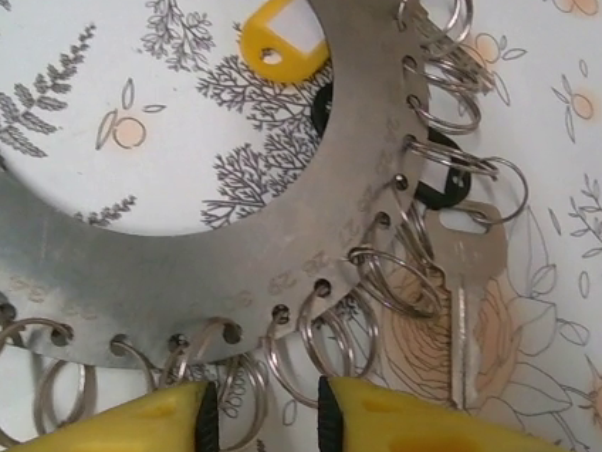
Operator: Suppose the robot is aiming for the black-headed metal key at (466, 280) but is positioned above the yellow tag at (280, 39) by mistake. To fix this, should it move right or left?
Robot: Right.
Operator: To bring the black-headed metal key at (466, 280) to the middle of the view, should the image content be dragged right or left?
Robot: Left.
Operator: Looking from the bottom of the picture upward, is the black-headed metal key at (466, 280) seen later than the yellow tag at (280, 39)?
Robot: No.
